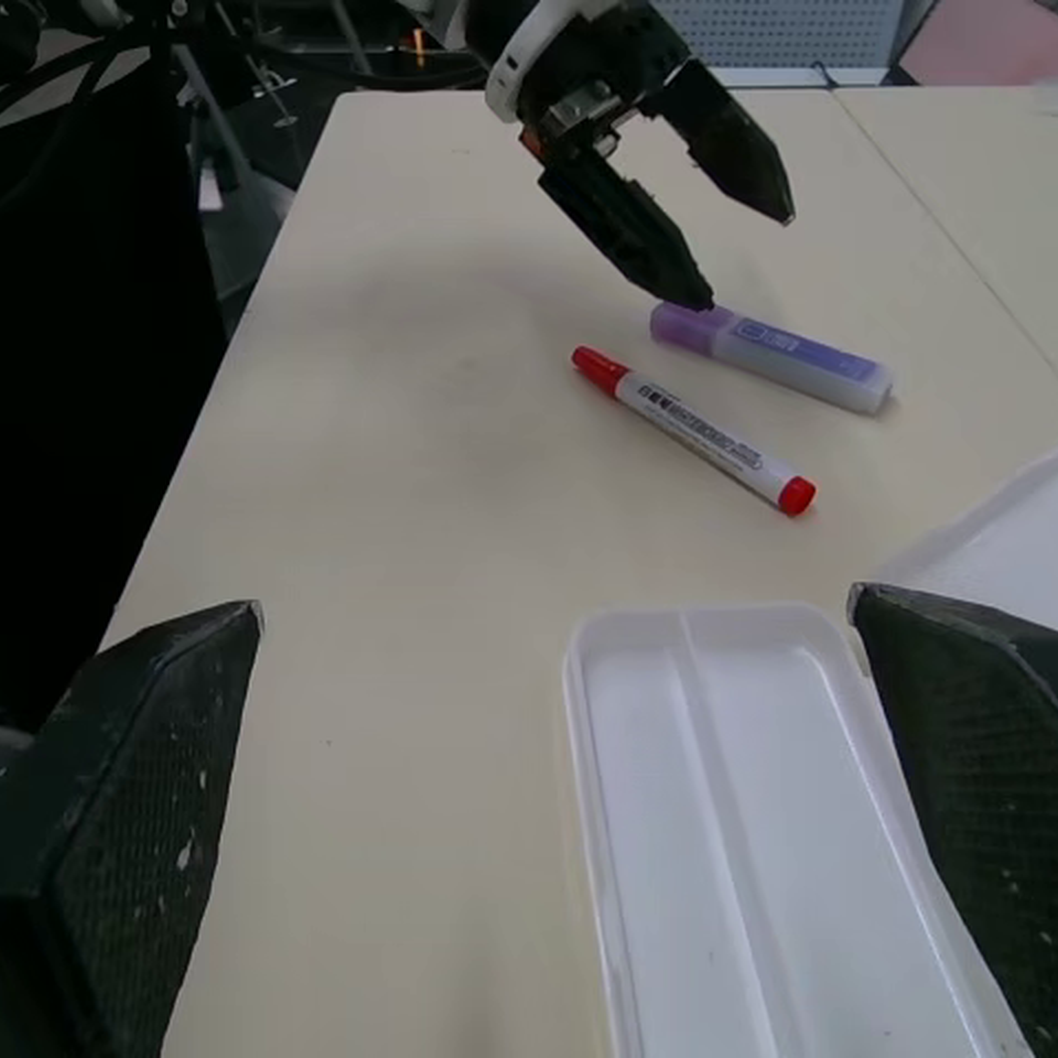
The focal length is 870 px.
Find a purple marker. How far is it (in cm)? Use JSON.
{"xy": [847, 380], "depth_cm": 39.0}
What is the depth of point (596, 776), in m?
0.25
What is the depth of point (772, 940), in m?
0.22
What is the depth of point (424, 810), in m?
0.25
